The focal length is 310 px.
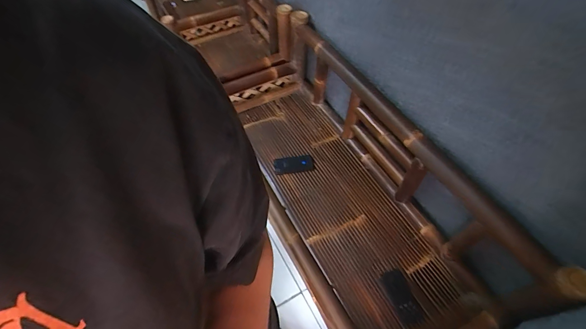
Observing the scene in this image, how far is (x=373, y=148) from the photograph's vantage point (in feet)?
3.813

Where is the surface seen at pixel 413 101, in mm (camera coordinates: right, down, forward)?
(379, -197, 969)

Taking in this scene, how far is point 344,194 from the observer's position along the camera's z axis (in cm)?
117.5

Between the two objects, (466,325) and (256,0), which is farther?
(256,0)

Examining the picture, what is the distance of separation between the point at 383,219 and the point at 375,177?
16.9 cm

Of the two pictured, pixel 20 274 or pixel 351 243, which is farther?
pixel 351 243

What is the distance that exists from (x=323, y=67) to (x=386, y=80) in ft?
0.948

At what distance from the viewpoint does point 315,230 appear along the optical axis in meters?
1.083

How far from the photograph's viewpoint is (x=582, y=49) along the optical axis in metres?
0.542

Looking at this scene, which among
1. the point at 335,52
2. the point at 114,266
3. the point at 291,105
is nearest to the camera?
the point at 114,266

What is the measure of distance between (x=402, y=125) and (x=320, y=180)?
0.398m

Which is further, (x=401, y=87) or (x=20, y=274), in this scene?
(x=401, y=87)

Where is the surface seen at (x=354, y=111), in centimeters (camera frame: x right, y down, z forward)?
(23.5, -20.2, 118.0)

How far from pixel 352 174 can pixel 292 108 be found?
0.432 m

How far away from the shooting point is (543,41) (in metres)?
0.593

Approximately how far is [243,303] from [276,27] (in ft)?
4.331

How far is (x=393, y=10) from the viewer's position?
890 millimetres

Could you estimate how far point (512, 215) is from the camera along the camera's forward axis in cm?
75.7

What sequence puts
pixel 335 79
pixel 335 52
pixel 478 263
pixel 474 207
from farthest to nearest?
pixel 335 79, pixel 335 52, pixel 478 263, pixel 474 207

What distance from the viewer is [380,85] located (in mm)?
1052

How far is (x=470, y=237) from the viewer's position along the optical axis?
874mm

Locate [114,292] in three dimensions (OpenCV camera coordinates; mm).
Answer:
(-83, 59, 143)

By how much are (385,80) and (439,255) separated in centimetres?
60.2
